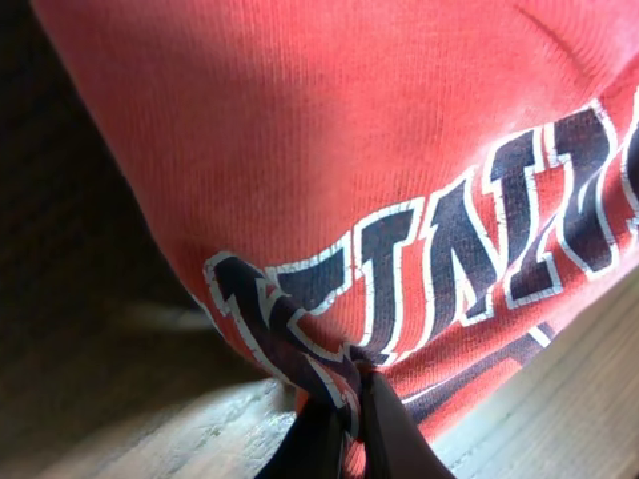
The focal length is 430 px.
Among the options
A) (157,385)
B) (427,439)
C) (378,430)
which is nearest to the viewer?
(378,430)

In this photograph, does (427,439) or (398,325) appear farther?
(427,439)

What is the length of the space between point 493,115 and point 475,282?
4.2 centimetres

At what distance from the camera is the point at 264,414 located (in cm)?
10.4

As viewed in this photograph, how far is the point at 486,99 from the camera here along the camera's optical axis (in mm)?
91

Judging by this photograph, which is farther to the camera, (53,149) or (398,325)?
(398,325)

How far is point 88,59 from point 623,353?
0.20m

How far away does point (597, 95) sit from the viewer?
112mm

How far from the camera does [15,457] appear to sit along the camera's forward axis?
8.5 cm

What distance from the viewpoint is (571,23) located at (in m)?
0.10

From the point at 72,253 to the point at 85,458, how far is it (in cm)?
4.3

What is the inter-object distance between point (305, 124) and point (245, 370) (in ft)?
0.18

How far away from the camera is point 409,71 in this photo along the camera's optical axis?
82mm

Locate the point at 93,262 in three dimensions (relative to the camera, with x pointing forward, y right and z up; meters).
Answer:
(0.081, -0.040, -0.004)

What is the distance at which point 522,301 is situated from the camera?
12.0 centimetres

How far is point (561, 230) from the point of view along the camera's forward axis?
12.2cm

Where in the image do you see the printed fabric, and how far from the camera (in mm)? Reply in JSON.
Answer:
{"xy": [349, 386], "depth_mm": 85}

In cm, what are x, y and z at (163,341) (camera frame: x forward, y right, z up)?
(9.0, -3.1, -2.1)
